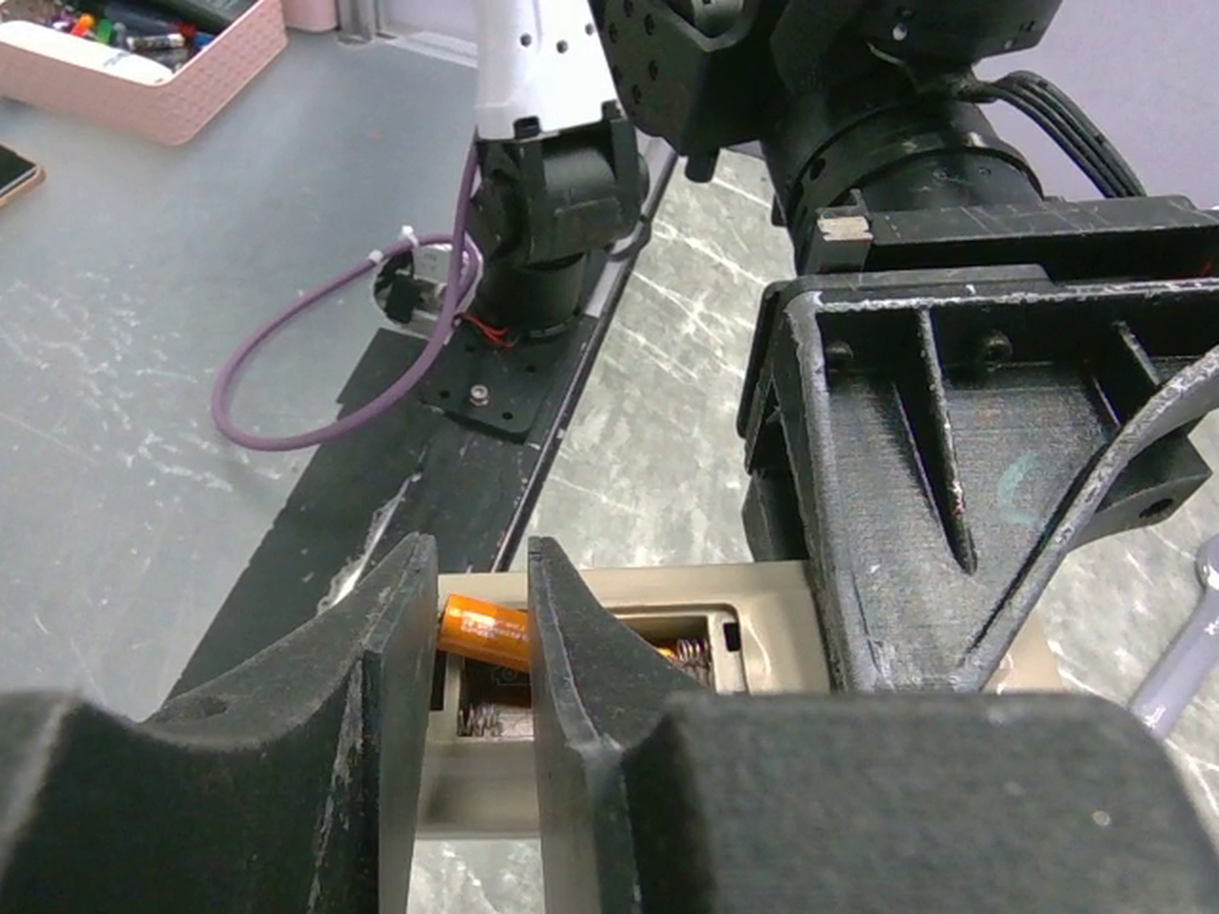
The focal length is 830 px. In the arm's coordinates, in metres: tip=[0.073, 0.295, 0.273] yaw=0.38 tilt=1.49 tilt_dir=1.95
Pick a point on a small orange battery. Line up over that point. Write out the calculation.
Small orange battery: at (480, 627)
Where the gripper would land: (475, 583)
Offset right in the picture: about 0.001 m
Offset up in the picture: about -0.011 m
Picture right, in the arm's axes = (cos(yaw), sin(yaw)) = (cos(0.38), sin(0.38)) = (0.929, 0.371)
Picture up, in the arm's axes = (-sin(yaw), cos(yaw)) = (-0.371, 0.929)
Move = offset right * picture right + offset up * picture up = 0.001 * (0.929, 0.371) + (-0.011) * (-0.371, 0.929) = (0.005, -0.010) m
Goal = tip + move = (0.073, 0.295) + (0.005, -0.010) = (0.078, 0.285) m
Length of the move = sqrt(0.005^2 + (-0.010)^2) = 0.011 m
Lined up already (within 0.02 m)? 0.011 < 0.02, so yes
